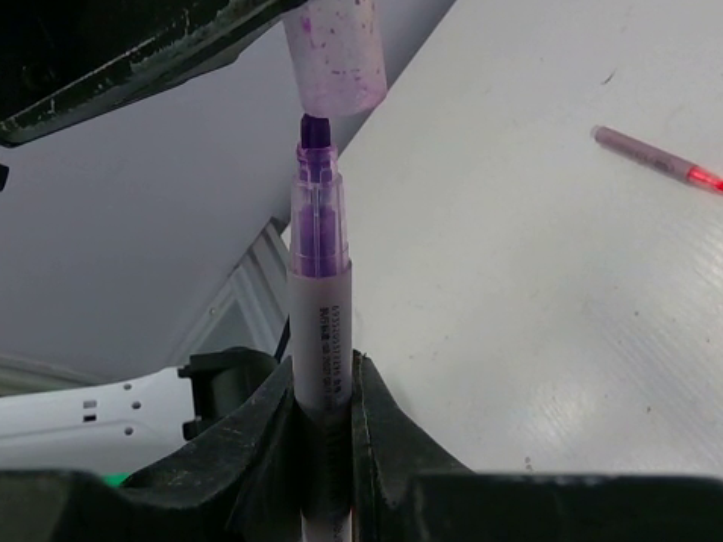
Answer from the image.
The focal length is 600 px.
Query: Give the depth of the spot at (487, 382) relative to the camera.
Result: 42.8 cm
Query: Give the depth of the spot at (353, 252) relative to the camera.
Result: 58.3 cm
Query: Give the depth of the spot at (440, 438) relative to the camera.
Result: 44.0 cm
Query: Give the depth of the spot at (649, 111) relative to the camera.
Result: 41.0 cm
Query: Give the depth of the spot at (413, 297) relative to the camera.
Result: 50.9 cm
